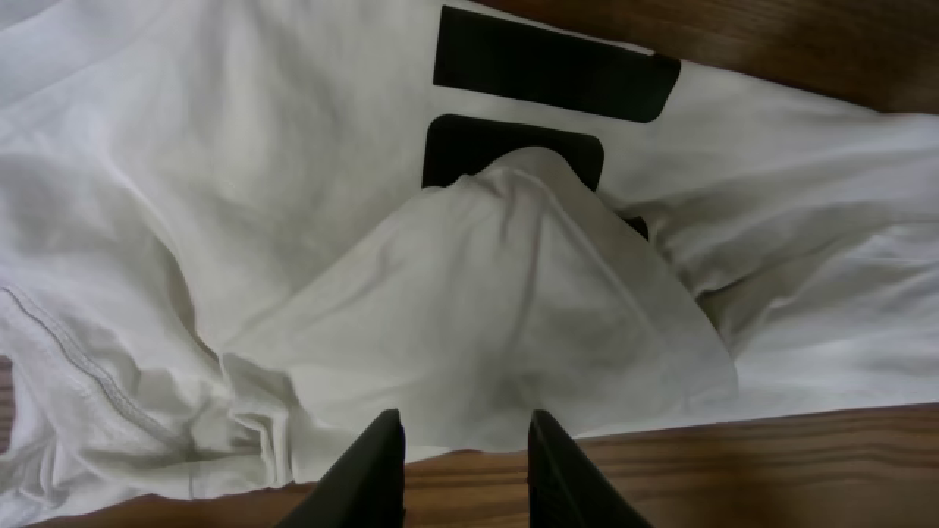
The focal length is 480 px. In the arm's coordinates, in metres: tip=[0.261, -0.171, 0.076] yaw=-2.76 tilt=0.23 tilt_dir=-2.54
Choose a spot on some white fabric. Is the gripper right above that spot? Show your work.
White fabric: at (236, 310)
Where the gripper would land: (421, 284)
Gap right in the picture: about -0.062 m
Gap up in the picture: about -0.011 m
Picture right, in the arm's axes = (cos(yaw), sin(yaw)) = (cos(-2.76), sin(-2.76)) = (-0.928, -0.372)
Picture up, in the arm's axes = (-sin(yaw), cos(yaw)) = (0.372, -0.928)
Move = gap right * picture right + gap up * picture up = -0.062 * (-0.928, -0.372) + (-0.011) * (0.372, -0.928) = (0.053, 0.033) m
Target = tip + move = (0.261, -0.171) + (0.053, 0.033) = (0.314, -0.138) m
Length of the move = sqrt(0.053^2 + 0.033^2) = 0.062 m
Lined up (within 0.02 m)? 0.062 >= 0.02, so no
